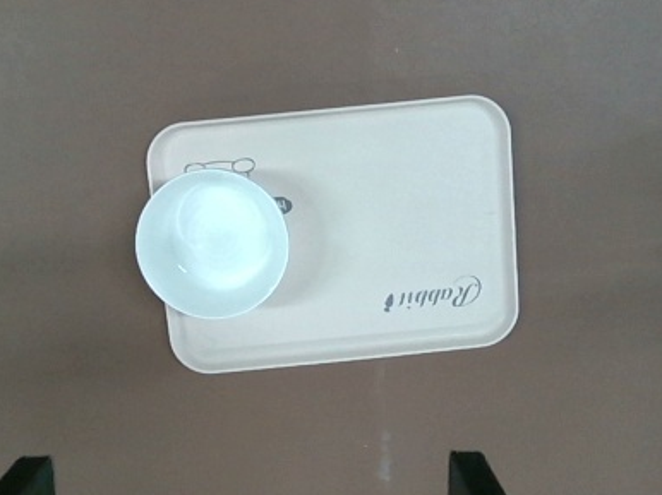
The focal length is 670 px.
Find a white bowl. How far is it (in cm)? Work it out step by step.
Location: (213, 232)
Edges: (136, 244), (287, 244)
Apparent span = 287 - 136 = 151 px
Physical span ≈ 11.8 cm
Depth = focal length * physical span / apparent span = 670 * 11.8 / 151 = 52.4 cm
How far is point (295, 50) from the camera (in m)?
0.551
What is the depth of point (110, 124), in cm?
55.8
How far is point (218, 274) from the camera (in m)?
0.562
